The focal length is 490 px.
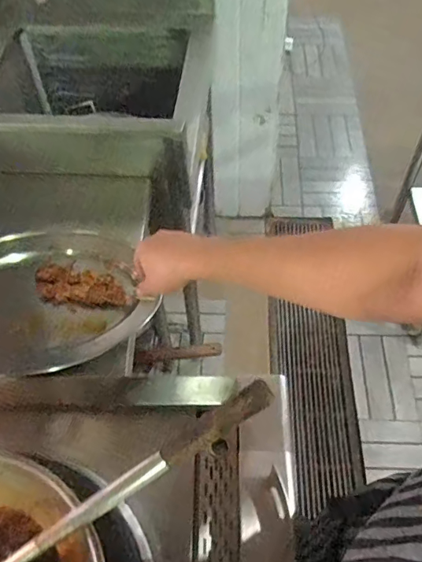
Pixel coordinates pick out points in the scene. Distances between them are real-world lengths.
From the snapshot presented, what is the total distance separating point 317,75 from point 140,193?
5.375 feet

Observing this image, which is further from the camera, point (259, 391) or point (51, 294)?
point (51, 294)

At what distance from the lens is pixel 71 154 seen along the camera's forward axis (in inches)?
35.84

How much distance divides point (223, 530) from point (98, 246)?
48.3cm

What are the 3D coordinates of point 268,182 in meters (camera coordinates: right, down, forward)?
(0.212, -0.355, 1.802)

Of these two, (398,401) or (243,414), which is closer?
(243,414)

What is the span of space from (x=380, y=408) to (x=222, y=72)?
107.3cm

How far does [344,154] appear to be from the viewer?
2053 millimetres

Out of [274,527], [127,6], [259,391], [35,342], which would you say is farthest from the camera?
[127,6]

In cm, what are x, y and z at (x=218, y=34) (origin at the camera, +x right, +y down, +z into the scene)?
(2.0, -63.8, 132.3)

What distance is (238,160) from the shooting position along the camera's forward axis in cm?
171.2

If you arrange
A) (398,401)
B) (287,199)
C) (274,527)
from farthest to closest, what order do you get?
(287,199) → (398,401) → (274,527)

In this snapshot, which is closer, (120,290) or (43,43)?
(120,290)

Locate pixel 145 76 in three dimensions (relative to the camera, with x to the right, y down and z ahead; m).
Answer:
(-0.177, -0.548, 1.368)

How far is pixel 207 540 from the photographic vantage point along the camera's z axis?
1.942 feet

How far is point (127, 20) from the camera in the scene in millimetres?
1267

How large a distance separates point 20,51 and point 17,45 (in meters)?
0.01

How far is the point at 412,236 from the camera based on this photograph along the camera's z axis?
43.4 cm

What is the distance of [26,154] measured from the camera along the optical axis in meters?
0.92

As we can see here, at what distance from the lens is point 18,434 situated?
0.67m

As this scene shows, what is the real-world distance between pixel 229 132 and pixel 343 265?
48.58 inches

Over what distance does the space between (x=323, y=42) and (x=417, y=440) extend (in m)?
1.86

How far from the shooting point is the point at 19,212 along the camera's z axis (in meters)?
1.02
